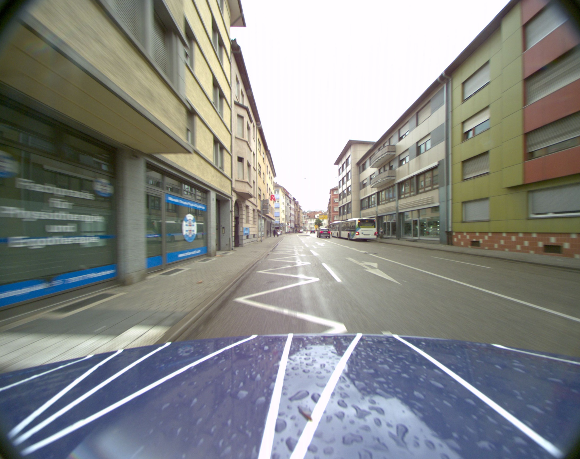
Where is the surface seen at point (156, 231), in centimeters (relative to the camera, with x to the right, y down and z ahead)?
(-433, -1, 655)

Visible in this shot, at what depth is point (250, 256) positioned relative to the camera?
12.0m

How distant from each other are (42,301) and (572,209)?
60.4 ft

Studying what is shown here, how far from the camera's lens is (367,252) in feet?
44.4

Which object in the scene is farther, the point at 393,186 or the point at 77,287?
the point at 393,186

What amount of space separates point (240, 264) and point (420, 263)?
8164mm

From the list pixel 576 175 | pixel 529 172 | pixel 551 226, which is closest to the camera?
pixel 576 175

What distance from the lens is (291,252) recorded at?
14.7 metres

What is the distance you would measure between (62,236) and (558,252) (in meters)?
18.3

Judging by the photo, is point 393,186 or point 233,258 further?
point 393,186

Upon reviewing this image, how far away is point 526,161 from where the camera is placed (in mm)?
10908

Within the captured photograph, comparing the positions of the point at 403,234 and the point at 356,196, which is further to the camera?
the point at 356,196

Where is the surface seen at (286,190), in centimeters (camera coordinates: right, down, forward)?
(-167, -1557, 7750)

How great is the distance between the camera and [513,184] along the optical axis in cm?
1145

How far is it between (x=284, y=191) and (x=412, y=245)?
2247 inches

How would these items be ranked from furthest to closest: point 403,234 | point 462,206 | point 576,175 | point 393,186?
point 393,186 > point 403,234 > point 462,206 > point 576,175

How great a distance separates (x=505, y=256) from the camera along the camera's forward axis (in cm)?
1083

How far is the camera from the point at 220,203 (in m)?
13.6

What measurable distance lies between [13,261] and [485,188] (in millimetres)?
20279

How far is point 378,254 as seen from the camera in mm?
12276

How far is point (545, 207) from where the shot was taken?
10371 millimetres

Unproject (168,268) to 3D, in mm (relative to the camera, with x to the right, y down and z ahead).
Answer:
(-4269, 1286, 7103)

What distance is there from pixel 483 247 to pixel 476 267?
7.43 m
